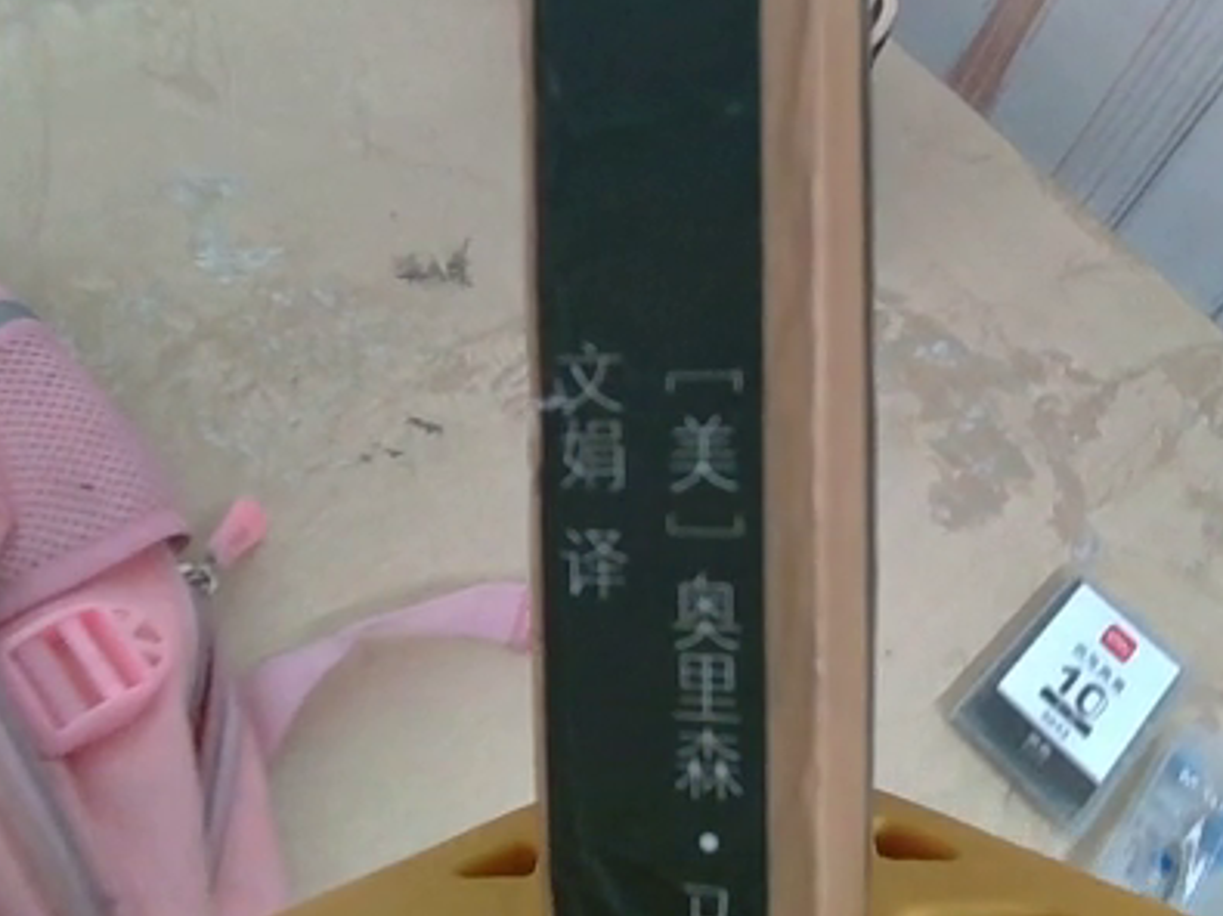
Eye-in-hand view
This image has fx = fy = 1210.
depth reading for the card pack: 16.5 inches.
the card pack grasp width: 2.4 inches.
